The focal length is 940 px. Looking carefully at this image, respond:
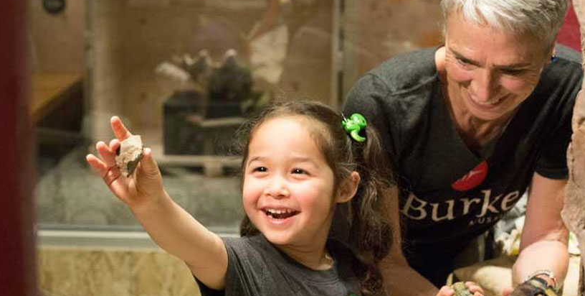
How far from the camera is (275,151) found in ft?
4.56

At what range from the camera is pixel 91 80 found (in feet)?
10.7

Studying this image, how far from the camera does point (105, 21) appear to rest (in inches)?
127

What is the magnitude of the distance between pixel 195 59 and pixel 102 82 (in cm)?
33

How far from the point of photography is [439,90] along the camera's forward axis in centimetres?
164

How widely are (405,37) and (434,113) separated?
1.58m

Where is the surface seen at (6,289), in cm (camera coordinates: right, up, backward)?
(-18, -9, -58)

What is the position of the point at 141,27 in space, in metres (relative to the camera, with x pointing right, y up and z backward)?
(-0.52, 0.41, -3.24)

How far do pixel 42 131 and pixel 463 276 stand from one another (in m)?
1.74

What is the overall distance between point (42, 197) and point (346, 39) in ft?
4.01

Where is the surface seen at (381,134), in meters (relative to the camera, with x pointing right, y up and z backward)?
(0.15, 0.02, -1.61)

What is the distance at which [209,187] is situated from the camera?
326 cm

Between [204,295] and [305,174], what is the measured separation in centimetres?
25

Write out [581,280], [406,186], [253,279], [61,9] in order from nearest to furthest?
[581,280], [253,279], [406,186], [61,9]

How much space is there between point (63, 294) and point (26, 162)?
8.74 feet

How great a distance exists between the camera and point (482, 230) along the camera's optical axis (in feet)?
6.16

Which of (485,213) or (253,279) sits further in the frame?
(485,213)

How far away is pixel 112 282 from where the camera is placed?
10.3 feet

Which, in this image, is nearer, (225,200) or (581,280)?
(581,280)

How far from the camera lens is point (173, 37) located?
3.24 metres

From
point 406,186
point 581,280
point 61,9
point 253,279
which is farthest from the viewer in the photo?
point 61,9

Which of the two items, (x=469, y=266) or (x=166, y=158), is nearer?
(x=469, y=266)

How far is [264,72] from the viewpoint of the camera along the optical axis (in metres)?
3.25
